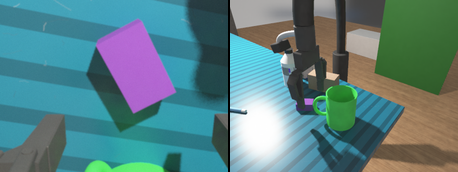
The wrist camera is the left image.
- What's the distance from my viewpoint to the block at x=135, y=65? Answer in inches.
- 7 inches
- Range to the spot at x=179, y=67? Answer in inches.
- 8 inches
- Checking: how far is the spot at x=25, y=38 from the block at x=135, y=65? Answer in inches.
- 3 inches
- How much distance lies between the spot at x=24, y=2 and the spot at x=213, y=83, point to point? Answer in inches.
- 6 inches
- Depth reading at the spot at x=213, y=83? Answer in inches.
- 8 inches
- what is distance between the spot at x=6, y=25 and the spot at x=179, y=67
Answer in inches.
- 5 inches
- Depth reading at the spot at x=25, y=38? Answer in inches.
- 7 inches
